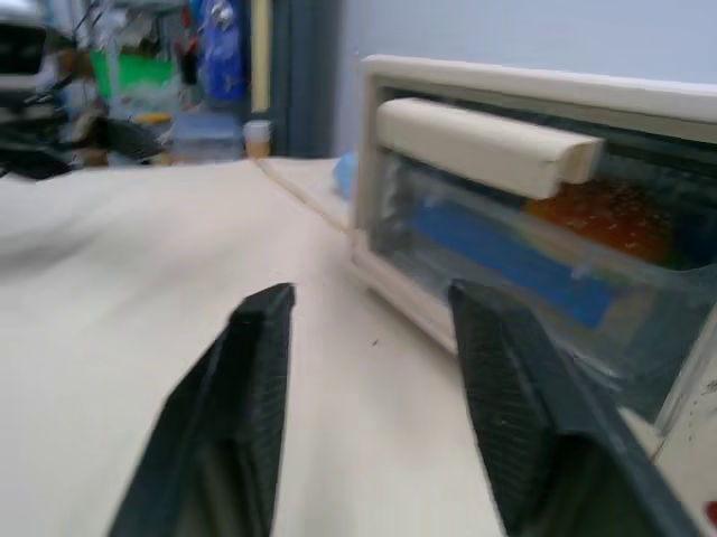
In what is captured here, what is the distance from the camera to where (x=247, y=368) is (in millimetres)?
67

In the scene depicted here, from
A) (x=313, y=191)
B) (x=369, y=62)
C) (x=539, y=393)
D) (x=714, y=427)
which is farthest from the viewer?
(x=313, y=191)

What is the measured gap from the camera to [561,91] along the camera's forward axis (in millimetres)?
206

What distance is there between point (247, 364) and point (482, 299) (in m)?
0.043

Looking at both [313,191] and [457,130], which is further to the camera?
[313,191]

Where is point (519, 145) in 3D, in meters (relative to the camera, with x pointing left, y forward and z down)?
(-0.072, 0.190, -0.053)

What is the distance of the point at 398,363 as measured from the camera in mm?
310

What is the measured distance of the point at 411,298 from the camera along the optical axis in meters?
0.330

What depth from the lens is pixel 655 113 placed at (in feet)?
0.588

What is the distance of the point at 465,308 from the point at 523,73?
182 millimetres

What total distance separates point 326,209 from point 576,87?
40.0 centimetres

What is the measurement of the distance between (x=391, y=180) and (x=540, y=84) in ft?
0.506

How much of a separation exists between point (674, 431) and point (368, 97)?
0.270 m

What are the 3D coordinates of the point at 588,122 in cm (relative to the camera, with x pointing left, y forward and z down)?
(-11.5, 21.2, -7.1)

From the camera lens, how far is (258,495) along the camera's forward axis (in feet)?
0.212

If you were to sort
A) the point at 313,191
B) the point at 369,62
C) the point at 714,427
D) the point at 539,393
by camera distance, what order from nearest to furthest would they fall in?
the point at 539,393, the point at 714,427, the point at 369,62, the point at 313,191

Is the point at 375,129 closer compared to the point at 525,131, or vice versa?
the point at 525,131

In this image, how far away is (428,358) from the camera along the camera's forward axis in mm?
314

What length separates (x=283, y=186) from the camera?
2.155 feet

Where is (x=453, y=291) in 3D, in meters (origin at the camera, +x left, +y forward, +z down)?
(-0.022, 0.095, 0.005)

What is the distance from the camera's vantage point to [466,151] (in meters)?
0.216

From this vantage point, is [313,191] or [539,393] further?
[313,191]

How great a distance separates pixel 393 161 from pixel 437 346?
0.480 feet
